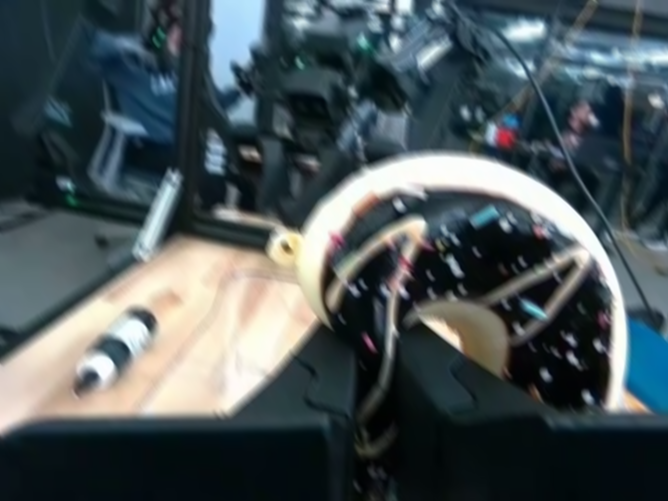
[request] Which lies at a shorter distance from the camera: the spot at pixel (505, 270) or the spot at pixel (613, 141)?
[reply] The spot at pixel (505, 270)
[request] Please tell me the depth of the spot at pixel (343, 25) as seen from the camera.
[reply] About 43.5 cm
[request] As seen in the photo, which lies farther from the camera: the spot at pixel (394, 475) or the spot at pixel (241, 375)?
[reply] The spot at pixel (241, 375)
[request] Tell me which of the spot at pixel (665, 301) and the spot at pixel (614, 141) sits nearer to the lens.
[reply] The spot at pixel (665, 301)
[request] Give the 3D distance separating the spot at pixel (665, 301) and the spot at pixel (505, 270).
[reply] About 393.0 cm
